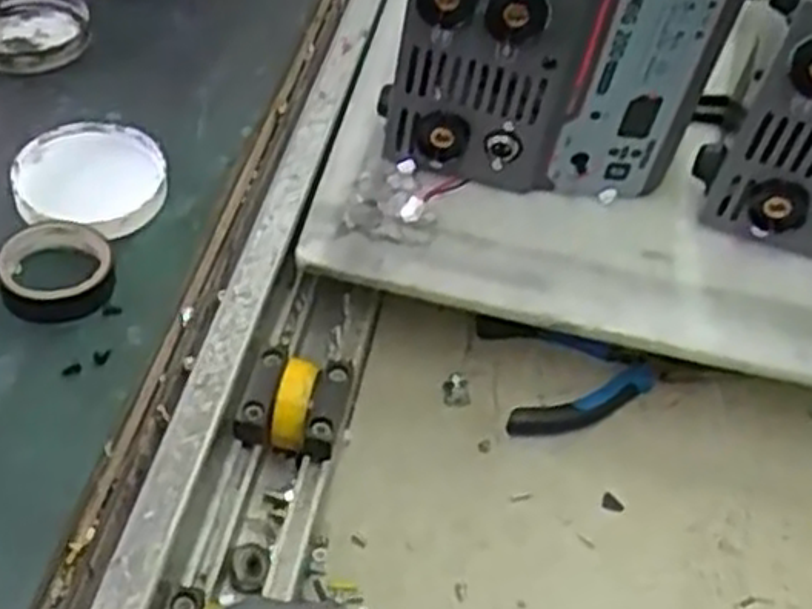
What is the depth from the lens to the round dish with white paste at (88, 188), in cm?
60.1
